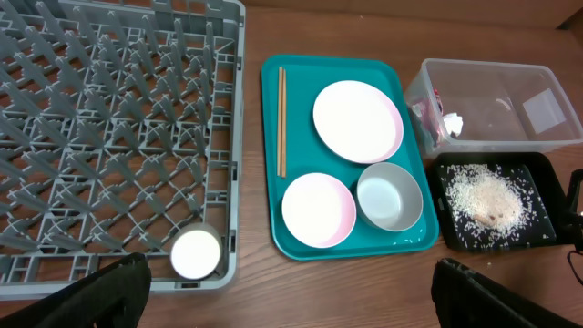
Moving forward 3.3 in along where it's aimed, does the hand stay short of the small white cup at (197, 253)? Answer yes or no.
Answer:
yes
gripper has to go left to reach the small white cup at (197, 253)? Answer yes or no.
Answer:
yes
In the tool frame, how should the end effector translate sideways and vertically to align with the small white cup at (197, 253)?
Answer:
left: 4.4 in and down: 6.9 in
